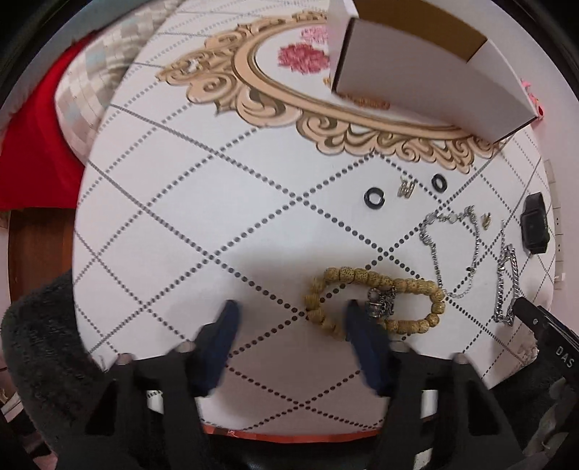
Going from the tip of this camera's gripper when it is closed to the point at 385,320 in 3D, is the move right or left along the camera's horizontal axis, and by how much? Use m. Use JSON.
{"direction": "right", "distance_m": 0.060}

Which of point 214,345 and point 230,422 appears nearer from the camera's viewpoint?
point 214,345

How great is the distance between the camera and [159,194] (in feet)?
0.424

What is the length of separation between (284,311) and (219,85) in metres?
0.174

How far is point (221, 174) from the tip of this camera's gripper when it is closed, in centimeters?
9.1

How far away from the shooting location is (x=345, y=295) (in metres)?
0.128

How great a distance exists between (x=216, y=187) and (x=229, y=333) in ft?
0.284

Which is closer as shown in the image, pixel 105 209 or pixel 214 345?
pixel 214 345

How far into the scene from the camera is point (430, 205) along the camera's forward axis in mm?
132

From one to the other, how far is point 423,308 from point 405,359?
0.248 feet

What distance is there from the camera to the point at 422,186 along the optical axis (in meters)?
0.133

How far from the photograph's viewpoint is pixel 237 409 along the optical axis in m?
0.122

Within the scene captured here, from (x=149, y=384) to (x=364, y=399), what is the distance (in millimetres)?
136

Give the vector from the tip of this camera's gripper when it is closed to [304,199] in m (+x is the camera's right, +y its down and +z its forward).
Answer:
(0.008, -0.062, 0.000)

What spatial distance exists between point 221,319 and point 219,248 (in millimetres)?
47

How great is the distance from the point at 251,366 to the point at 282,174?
12.2 centimetres

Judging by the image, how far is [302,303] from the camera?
0.417 ft

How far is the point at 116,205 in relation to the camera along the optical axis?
12.8 centimetres

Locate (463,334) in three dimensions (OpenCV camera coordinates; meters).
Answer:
(0.137, 0.071, 0.127)

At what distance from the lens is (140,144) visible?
0.131m

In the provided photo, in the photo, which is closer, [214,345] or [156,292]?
[214,345]

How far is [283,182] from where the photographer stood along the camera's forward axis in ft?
0.430

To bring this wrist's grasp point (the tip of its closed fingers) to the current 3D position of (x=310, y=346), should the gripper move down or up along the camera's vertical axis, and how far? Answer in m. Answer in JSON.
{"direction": "down", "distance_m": 0.027}

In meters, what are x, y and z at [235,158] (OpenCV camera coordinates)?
(-0.036, -0.056, 0.131)

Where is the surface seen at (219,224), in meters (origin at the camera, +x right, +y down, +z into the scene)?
(-0.043, -0.013, 0.129)
